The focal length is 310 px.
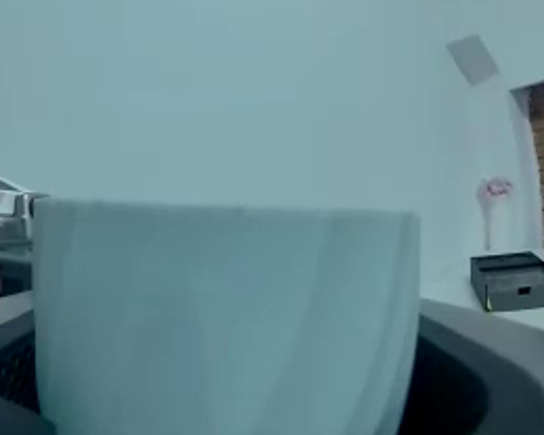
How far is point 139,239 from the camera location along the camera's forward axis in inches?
2.65

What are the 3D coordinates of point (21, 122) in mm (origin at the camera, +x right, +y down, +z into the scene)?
(-445, -146, 442)

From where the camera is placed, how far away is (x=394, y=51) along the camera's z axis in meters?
0.929

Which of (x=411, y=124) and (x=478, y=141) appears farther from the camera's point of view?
(x=478, y=141)

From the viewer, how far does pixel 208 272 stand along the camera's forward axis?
2.79 inches

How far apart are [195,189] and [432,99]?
2.997ft

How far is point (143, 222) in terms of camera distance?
67 mm

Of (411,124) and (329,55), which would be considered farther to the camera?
(411,124)

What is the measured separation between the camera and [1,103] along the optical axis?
416mm

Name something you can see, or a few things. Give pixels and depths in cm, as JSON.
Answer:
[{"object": "cup", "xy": [224, 394], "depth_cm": 7.7}]

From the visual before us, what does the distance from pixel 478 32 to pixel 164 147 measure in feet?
4.041

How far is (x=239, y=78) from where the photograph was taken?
652 millimetres

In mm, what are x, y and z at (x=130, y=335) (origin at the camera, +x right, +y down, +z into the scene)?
(-32, 30, 72)

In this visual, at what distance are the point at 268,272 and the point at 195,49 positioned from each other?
656mm

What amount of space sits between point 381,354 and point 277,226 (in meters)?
0.044

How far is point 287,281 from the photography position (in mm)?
74

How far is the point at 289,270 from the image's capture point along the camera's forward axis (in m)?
0.073
